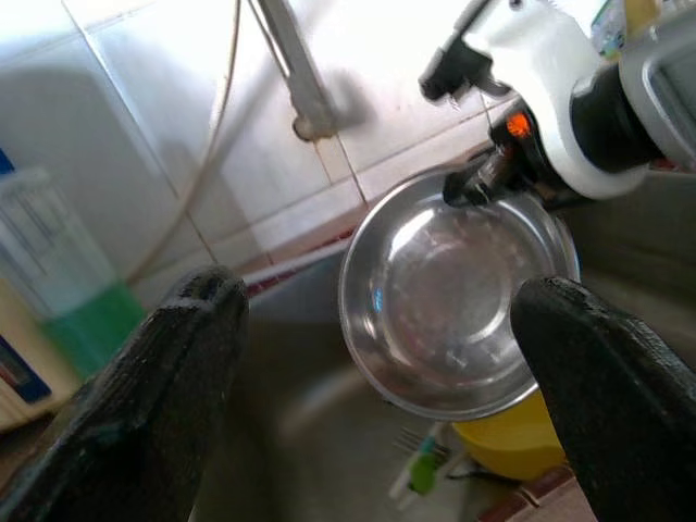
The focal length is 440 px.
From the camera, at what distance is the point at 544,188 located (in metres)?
0.232

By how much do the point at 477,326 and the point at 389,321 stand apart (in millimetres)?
59

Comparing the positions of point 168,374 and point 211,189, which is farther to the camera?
point 211,189

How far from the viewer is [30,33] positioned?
1.348 feet

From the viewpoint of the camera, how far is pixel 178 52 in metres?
0.447

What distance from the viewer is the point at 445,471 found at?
334 mm

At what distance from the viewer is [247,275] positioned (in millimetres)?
444

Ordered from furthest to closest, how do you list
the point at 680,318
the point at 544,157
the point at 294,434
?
the point at 294,434, the point at 680,318, the point at 544,157

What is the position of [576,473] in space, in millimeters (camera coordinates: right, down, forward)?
(41, 38, 78)

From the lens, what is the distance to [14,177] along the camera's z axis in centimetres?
28.0

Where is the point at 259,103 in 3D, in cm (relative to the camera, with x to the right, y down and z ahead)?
(-9.9, -17.6, 47.9)

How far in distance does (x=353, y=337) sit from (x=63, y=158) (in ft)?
1.182

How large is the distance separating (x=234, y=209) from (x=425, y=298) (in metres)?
0.288

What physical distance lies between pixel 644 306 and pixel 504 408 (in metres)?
0.233

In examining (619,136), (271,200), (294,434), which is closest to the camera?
(619,136)

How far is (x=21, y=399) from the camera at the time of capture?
1.022 feet

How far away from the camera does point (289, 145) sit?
19.72 inches

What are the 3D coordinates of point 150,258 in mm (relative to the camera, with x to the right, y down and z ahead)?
(-221, -5, 483)

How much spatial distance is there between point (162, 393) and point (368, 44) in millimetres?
518

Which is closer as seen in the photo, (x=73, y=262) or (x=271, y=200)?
(x=73, y=262)

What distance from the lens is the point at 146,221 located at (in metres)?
0.474

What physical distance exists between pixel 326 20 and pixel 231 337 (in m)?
0.483
